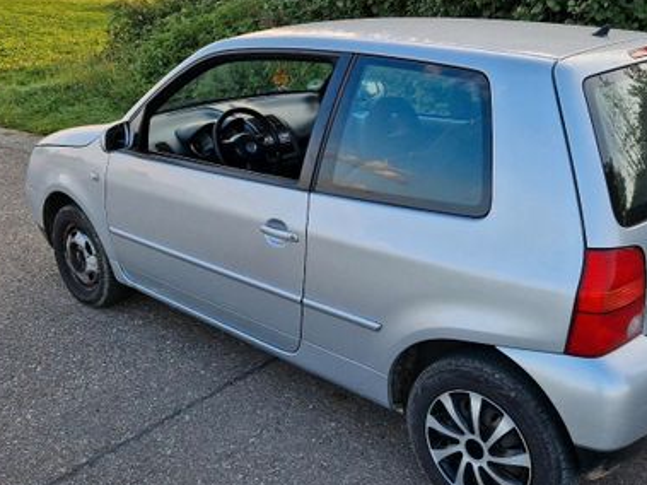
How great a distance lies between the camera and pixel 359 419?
125 inches

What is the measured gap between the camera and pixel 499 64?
2.33 metres

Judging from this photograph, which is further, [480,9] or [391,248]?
[480,9]

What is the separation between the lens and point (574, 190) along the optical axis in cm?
213

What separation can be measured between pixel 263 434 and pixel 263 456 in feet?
0.48

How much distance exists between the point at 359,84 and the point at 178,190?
106 cm

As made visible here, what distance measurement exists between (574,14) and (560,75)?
3250 mm

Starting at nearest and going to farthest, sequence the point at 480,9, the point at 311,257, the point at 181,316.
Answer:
the point at 311,257
the point at 181,316
the point at 480,9

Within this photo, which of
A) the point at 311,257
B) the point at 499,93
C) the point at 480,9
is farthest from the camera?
the point at 480,9

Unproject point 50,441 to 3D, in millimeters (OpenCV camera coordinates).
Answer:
(-1135, 823, 3061)

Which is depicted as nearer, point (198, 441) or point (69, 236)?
point (198, 441)

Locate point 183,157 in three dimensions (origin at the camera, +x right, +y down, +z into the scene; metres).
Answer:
(-0.65, -0.40, 3.36)

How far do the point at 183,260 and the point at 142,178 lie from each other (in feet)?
1.51

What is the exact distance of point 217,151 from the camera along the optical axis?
10.9 ft

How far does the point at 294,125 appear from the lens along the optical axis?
11.4ft

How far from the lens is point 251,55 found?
3.15 meters

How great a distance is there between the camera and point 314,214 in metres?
2.73

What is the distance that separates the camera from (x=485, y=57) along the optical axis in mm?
2371

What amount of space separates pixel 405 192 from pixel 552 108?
1.89 feet

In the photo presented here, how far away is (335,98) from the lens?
276cm

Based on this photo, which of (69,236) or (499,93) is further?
(69,236)

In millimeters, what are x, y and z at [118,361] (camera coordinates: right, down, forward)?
(-1025, 590, 3659)

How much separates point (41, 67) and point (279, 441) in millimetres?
11919
